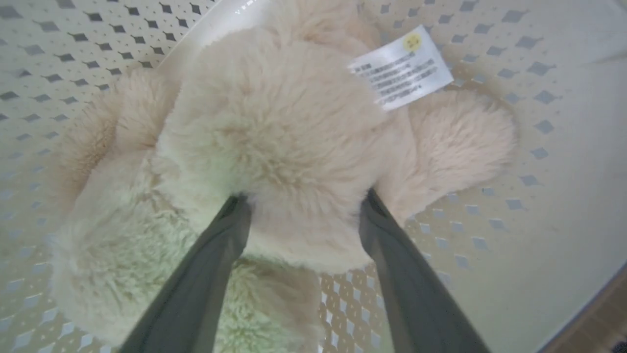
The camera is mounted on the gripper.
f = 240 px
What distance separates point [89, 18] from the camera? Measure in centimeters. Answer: About 14.8 centimeters.
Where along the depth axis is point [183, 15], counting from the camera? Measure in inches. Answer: I'd say 6.8 inches.
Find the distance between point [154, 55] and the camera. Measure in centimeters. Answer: 17.9 centimeters, roughly.
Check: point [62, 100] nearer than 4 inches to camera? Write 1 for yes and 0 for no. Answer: 0
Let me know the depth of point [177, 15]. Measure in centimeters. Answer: 17.2 centimeters or so.
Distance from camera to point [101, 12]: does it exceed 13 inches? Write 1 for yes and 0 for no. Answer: 0
